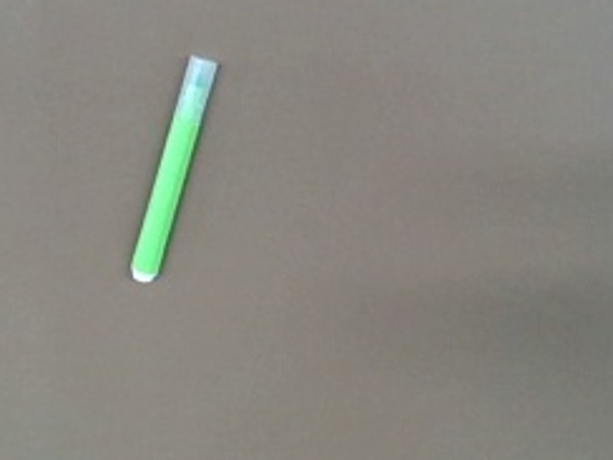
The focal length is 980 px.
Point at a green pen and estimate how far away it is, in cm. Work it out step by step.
Location: (199, 71)
Endpoints: (142, 279), (204, 58)
Size in the image = √((204 − 142)² + (279 − 58)²) = 230 px
True size ≈ 13.1 cm
Depth = focal length × true size ÷ size in the image = 980 × 13.1 ÷ 230 = 55.8 cm
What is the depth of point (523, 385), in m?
0.58
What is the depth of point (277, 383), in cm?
58.0
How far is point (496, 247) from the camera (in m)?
0.56
